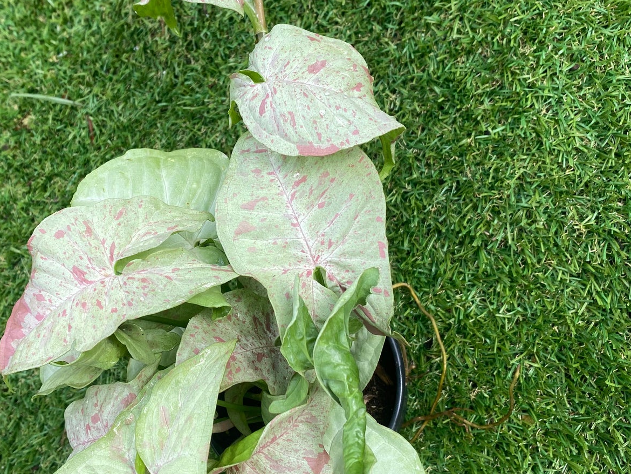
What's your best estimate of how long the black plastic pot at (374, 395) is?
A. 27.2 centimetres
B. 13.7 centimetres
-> B
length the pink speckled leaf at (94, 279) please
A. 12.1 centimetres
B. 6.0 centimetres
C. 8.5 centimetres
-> A
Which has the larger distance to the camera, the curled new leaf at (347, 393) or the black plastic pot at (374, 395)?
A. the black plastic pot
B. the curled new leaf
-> A
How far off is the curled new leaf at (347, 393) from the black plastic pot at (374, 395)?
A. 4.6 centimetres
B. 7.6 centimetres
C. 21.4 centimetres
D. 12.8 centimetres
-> C
